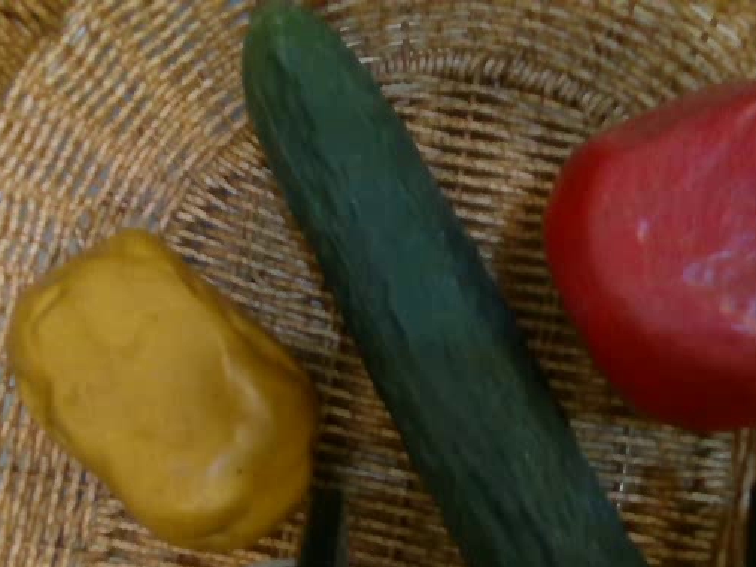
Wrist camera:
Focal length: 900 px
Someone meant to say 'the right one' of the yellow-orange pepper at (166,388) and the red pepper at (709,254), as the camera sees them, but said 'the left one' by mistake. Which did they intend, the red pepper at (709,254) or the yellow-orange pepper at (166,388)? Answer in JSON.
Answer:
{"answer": "the red pepper"}
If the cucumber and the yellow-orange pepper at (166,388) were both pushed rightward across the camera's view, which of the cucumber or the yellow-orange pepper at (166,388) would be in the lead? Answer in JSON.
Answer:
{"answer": "the cucumber"}
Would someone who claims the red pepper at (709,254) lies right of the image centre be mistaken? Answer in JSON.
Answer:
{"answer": "no"}
